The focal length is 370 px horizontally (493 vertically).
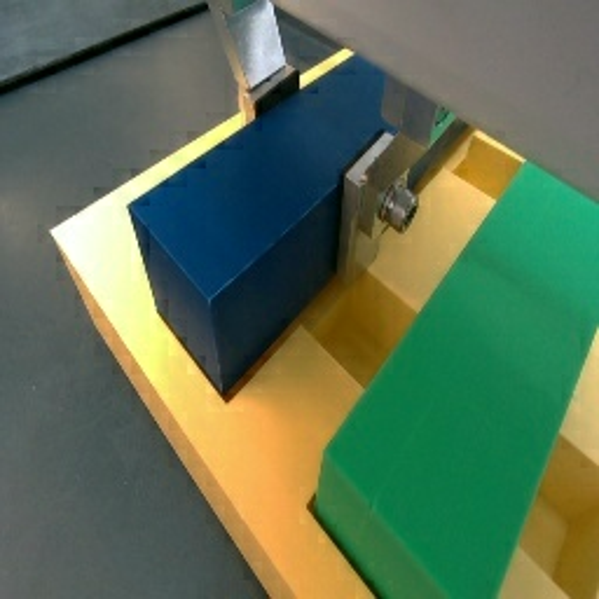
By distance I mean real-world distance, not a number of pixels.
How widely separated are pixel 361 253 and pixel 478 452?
0.215 feet

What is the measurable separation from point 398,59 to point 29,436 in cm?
18.4

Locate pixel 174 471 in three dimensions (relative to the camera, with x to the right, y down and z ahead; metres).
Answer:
(-0.050, 0.055, 0.155)

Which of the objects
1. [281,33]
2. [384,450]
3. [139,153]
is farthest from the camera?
[281,33]

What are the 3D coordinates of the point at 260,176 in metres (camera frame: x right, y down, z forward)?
(-0.010, -0.028, 0.110)

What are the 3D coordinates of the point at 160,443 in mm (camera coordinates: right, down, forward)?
(-59, 48, 161)

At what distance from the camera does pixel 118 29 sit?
35.1 centimetres

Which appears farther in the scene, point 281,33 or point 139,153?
point 281,33

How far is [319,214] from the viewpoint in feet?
0.35

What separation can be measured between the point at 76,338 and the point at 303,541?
0.15 metres

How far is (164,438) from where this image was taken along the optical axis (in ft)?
0.53

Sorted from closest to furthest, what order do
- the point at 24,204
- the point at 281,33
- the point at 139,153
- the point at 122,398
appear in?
the point at 122,398
the point at 24,204
the point at 139,153
the point at 281,33

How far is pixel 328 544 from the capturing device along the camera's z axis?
0.307 feet

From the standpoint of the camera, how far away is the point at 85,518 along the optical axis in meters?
0.14

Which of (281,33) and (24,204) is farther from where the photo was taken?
(281,33)

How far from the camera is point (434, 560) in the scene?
6.8cm

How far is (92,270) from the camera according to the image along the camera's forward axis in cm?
13.8

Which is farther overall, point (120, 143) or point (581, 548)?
point (120, 143)

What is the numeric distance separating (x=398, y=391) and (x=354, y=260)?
0.163 ft

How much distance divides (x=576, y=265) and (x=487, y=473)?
0.06 metres

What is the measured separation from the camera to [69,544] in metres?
0.14

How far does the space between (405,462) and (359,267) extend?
0.219 feet

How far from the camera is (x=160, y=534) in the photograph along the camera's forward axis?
0.14 meters
